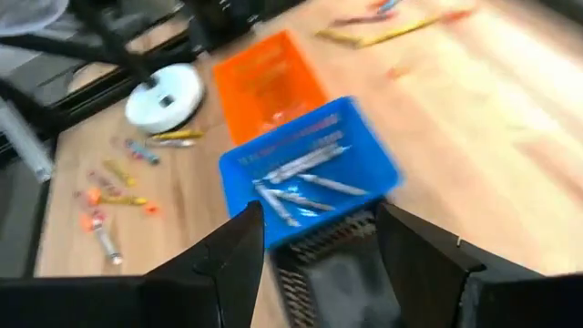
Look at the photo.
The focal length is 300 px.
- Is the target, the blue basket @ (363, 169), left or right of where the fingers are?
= right
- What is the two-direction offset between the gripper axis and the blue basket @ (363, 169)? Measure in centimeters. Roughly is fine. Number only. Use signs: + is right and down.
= (6, 6)
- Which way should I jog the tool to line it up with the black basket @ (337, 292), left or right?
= right
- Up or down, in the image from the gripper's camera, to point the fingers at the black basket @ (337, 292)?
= down
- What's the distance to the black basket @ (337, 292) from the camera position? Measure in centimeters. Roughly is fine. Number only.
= 27
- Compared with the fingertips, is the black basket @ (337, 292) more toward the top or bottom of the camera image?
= bottom
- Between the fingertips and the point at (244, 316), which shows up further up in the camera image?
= the fingertips
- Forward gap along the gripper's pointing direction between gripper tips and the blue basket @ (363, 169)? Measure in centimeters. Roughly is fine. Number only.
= 20
